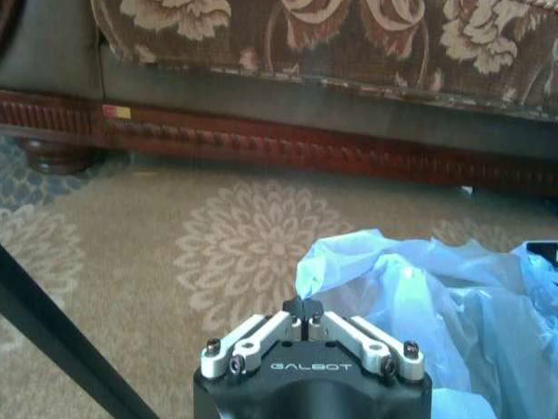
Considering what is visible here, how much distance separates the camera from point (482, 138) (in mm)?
794

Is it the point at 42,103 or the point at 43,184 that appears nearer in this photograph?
the point at 42,103

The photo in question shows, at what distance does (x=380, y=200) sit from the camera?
883 millimetres

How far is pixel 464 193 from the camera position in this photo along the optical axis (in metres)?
0.994

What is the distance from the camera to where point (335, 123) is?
2.405 ft

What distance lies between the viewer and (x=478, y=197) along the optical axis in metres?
0.987

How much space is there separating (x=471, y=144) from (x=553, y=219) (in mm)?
468

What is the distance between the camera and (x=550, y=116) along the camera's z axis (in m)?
0.681

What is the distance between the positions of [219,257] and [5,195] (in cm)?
49.0

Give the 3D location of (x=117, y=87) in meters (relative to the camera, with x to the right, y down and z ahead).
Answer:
(-0.354, -0.200, 0.651)

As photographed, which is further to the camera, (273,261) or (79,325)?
(273,261)

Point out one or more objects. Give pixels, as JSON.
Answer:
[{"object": "garbage bag", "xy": [428, 325]}]

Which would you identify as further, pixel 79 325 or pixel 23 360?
pixel 79 325

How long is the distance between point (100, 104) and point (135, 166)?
0.175m

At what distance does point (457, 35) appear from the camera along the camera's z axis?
1.925 feet

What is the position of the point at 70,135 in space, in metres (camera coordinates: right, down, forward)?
(-0.469, -0.125, 0.673)

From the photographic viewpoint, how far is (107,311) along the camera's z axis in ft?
1.709

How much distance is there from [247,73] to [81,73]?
13.92 inches
